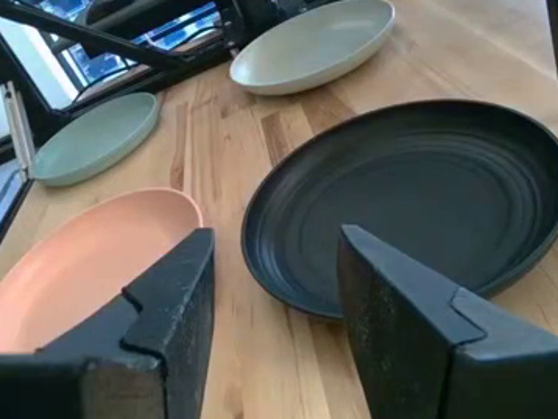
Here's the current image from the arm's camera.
Query: Suppose a half-photo thumbnail must exclude the part of the pink plate at (75, 270). Which half, right or left, should it show?
Result: Right.
Query: Sharing only one half of the picture, right or left, which half would mostly show the pink plate at (75, 270)?
Result: Left.
